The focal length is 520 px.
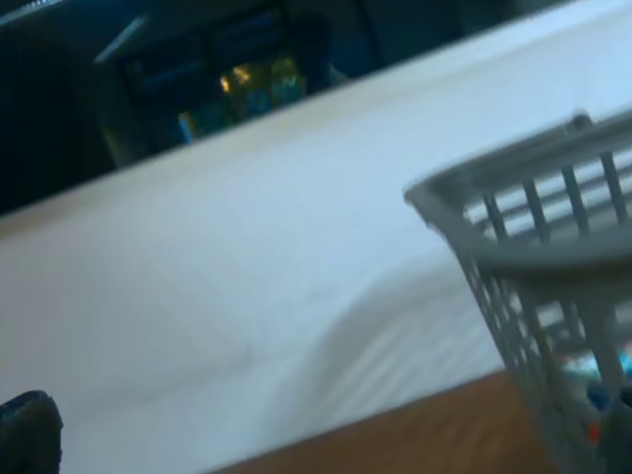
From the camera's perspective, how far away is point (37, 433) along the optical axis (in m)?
0.08

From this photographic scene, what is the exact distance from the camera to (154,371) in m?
0.65

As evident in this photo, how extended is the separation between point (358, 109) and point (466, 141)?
0.13 metres

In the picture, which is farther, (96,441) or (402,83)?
(96,441)

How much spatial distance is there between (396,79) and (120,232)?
0.36m

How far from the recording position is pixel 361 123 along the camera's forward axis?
586 mm

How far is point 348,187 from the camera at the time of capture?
0.60 meters

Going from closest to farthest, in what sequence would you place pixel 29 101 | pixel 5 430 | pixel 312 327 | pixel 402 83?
1. pixel 5 430
2. pixel 402 83
3. pixel 312 327
4. pixel 29 101

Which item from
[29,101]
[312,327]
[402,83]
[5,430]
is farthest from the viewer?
[29,101]

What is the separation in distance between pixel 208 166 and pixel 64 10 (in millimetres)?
281

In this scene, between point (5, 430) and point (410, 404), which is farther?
point (410, 404)

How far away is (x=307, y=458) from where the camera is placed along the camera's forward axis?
618 millimetres

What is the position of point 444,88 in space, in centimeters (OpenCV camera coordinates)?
(14.5, -16.7, 57.4)

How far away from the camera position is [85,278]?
634 millimetres

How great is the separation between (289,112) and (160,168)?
0.16 m

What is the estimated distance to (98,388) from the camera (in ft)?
2.16

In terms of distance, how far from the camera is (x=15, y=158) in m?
0.69

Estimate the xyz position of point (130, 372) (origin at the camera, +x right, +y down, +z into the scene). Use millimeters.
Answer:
(-228, 167, 653)

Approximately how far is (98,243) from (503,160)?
1.519 ft

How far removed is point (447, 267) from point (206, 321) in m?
0.30

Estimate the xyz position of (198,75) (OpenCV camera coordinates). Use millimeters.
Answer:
(-147, -203, 663)

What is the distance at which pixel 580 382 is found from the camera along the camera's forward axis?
0.804 feet

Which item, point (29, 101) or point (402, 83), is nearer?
point (402, 83)
